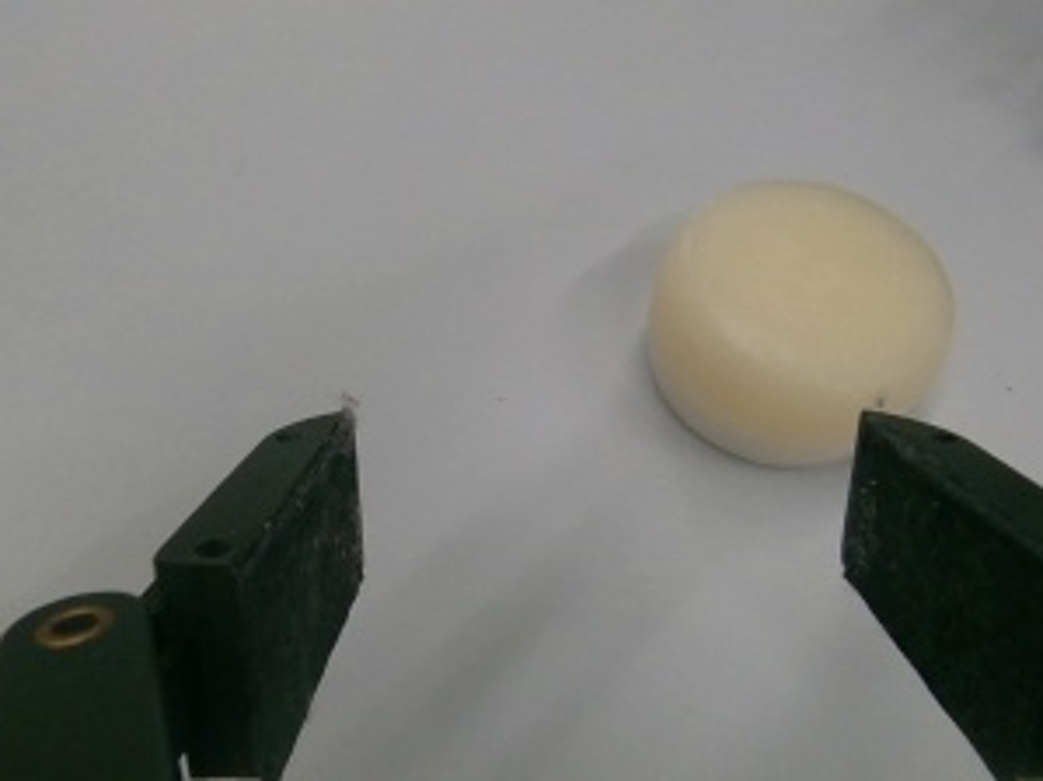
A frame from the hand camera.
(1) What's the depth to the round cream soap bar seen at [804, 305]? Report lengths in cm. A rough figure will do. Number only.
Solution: 16
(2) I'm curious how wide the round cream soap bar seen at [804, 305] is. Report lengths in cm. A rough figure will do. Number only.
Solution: 6
